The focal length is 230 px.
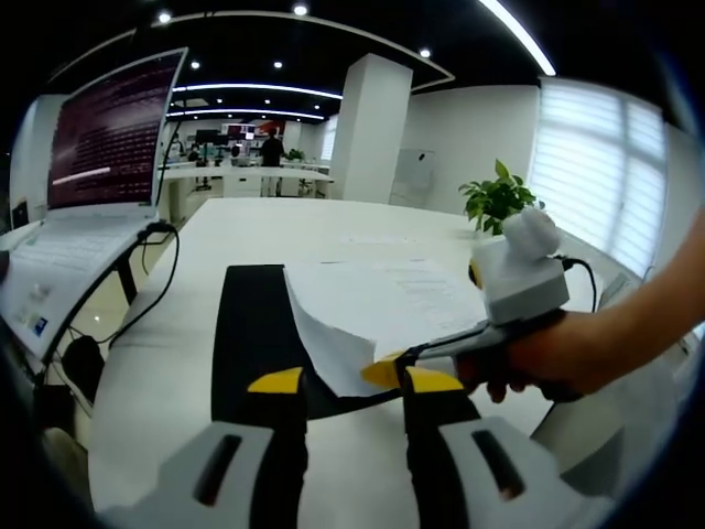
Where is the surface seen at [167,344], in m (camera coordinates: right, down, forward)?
(-0.231, 0.100, 0.204)

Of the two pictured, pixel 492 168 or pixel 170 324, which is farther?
pixel 492 168

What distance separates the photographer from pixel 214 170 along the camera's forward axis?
2186 millimetres

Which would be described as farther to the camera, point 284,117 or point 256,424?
point 284,117

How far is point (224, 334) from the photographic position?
0.250 meters

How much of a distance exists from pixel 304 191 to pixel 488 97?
3943 mm

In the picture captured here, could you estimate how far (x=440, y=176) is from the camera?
307.4 cm

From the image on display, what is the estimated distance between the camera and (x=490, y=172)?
7.683 ft

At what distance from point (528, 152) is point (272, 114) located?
656.1 centimetres

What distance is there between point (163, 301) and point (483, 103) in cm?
360.2

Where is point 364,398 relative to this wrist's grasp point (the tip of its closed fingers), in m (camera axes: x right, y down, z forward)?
(0.006, 0.080, 0.095)

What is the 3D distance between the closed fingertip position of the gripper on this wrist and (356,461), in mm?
113

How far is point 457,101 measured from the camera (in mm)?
2600

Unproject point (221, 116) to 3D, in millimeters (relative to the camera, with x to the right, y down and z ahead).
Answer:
(-3948, -4374, 4992)

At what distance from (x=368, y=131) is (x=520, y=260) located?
298.6 cm

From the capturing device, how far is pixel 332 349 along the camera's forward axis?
26.5 cm

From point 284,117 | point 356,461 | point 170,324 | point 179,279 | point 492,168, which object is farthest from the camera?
point 284,117

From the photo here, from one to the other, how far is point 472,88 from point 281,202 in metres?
3.320

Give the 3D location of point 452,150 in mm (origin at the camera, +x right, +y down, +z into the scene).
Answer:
(1386, -1621, 2824)

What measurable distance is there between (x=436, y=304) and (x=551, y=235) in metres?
0.289

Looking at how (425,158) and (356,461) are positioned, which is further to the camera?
(425,158)

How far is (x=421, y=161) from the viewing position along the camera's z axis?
3165 mm

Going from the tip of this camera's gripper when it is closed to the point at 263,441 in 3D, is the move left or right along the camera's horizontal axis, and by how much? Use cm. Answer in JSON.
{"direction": "left", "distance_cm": 3.2}

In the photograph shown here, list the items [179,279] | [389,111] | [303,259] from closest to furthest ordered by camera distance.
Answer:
[179,279]
[303,259]
[389,111]

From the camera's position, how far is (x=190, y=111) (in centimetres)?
412.1

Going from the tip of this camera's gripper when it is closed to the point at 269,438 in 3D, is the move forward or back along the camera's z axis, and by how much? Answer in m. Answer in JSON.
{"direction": "back", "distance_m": 0.060}

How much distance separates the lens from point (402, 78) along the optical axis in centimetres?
236.5
